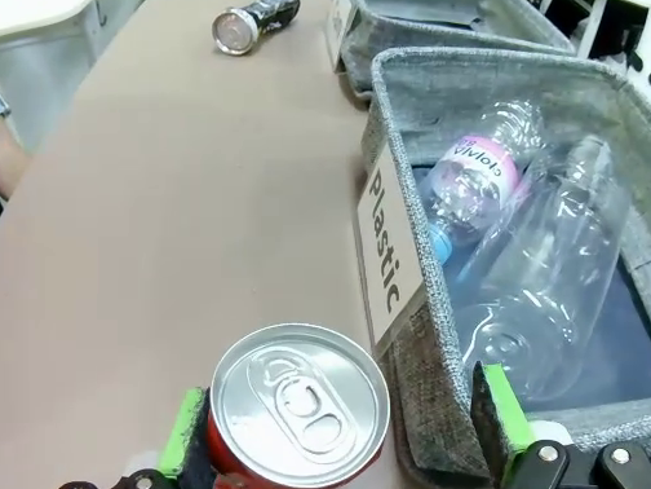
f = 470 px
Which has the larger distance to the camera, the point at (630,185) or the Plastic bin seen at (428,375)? the point at (630,185)
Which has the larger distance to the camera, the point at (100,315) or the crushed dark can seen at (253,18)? the crushed dark can seen at (253,18)
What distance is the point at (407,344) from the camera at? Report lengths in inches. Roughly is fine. 9 in
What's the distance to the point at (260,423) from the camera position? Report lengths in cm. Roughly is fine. 12 cm
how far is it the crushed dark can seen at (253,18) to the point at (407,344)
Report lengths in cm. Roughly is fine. 42 cm
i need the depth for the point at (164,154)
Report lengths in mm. 384 mm
